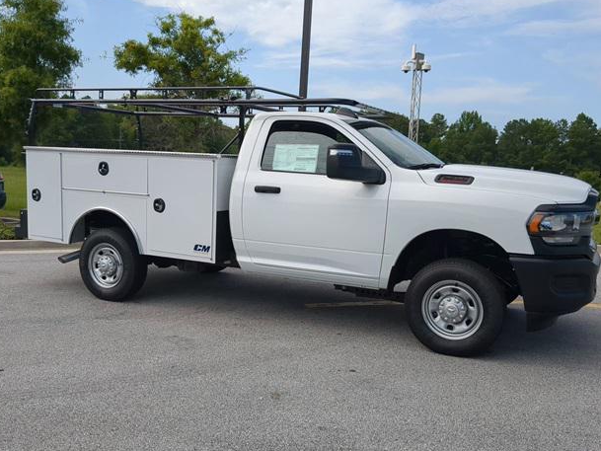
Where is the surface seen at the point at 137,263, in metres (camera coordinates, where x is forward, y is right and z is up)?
(6.11, -1.73, -0.40)

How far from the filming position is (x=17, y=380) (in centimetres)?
412

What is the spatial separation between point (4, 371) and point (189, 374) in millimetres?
1363

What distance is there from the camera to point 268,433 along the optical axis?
11.2 feet

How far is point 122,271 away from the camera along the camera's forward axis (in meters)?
6.16

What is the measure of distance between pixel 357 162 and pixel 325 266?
1022mm

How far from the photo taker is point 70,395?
3884mm

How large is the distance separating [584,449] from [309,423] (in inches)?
63.9

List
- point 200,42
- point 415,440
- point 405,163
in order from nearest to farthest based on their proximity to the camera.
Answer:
point 415,440, point 405,163, point 200,42

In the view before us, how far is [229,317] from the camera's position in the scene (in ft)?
19.2

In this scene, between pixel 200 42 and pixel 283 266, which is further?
pixel 200 42

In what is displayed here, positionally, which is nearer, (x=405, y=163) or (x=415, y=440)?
(x=415, y=440)

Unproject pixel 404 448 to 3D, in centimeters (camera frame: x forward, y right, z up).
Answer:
(330, 59, -128)

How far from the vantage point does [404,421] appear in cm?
362

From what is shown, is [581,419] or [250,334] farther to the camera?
[250,334]

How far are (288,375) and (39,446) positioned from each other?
1.76m

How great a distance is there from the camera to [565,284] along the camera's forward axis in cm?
450

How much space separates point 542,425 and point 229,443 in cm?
196

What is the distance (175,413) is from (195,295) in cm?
309

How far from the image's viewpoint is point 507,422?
3657 mm

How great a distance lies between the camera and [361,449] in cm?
327

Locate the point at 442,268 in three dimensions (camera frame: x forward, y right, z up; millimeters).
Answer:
(4793, 1186, -362)

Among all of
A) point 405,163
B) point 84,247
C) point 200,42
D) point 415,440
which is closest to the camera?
point 415,440
